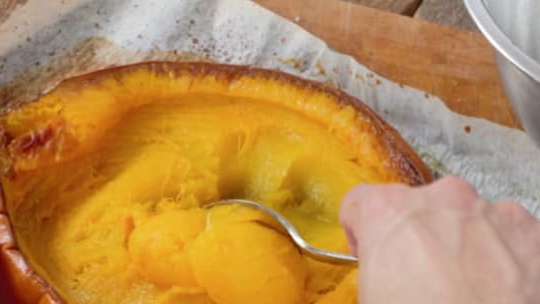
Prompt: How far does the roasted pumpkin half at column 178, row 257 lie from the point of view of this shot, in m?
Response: 0.613 m.

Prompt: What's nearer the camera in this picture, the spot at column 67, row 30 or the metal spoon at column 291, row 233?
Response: The metal spoon at column 291, row 233.

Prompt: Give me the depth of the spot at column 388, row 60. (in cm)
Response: 82.1 cm.

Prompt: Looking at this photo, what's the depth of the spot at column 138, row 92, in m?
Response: 0.679 m.

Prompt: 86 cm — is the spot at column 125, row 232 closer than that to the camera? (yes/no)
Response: Yes.

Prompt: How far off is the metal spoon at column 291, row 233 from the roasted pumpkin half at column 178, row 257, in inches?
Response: 2.3 in.

